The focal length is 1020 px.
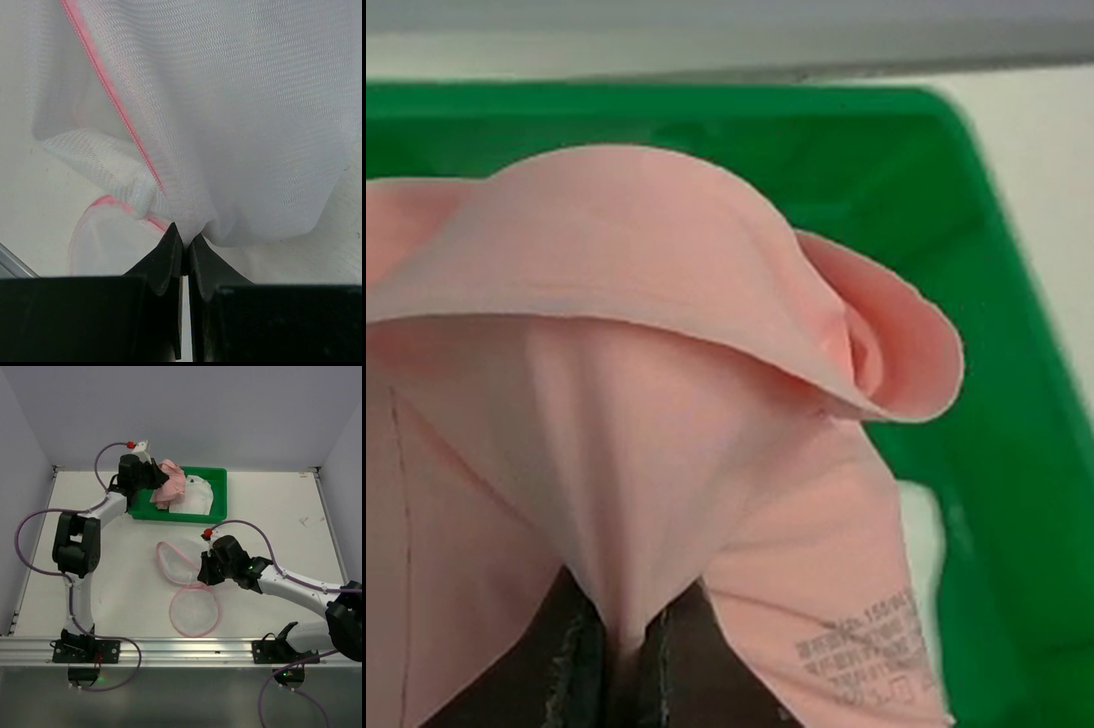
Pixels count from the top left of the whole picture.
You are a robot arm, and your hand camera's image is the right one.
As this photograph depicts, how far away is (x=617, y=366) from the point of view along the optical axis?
114mm

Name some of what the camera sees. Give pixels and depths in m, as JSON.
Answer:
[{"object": "bra", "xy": [601, 345], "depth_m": 0.114}]

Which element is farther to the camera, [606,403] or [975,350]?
[975,350]

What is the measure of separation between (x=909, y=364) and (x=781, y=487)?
1.02 inches

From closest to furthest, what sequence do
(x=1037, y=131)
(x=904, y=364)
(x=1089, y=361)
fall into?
(x=904, y=364) < (x=1089, y=361) < (x=1037, y=131)

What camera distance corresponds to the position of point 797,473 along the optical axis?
152 mm

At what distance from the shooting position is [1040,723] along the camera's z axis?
351 millimetres

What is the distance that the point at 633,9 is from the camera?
0.389 m

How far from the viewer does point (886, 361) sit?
151mm

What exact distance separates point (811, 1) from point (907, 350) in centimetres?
32.8

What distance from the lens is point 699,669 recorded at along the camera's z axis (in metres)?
0.097

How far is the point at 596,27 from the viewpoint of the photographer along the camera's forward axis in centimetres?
38.6

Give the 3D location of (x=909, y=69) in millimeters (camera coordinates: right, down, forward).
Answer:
(83, -136, 475)

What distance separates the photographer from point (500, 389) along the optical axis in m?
0.121

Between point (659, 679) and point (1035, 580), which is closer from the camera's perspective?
point (659, 679)

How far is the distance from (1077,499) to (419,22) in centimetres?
27.1

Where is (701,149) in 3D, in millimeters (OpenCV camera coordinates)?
(-9, -68, 326)

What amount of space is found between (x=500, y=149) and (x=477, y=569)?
0.572 feet
